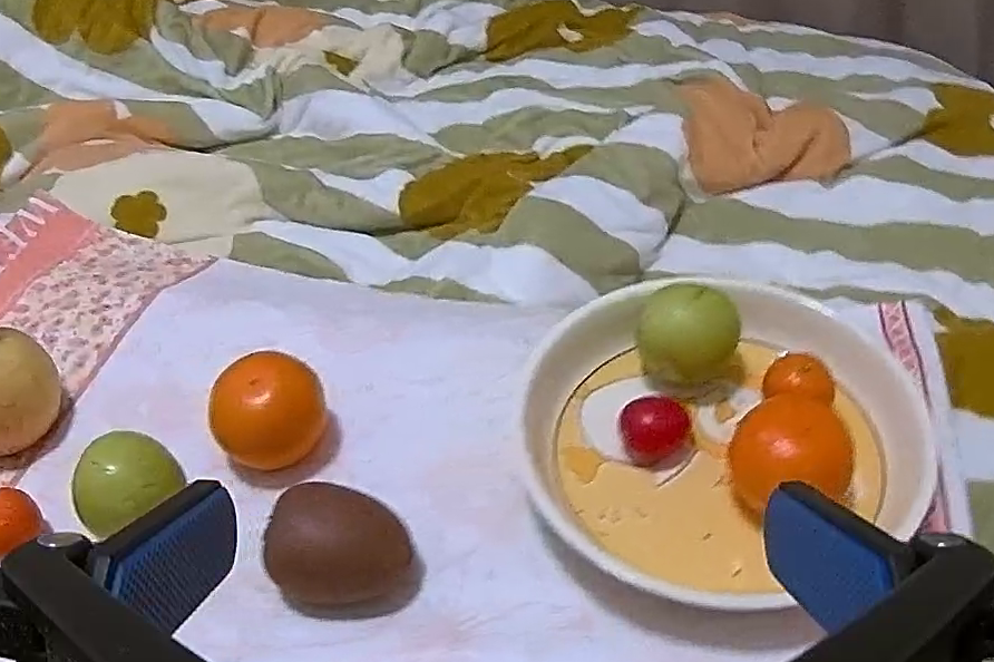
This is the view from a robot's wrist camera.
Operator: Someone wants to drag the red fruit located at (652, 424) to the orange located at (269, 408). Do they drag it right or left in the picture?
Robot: left
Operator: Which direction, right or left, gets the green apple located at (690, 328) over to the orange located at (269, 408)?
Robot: left
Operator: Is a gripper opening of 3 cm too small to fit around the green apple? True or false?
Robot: true
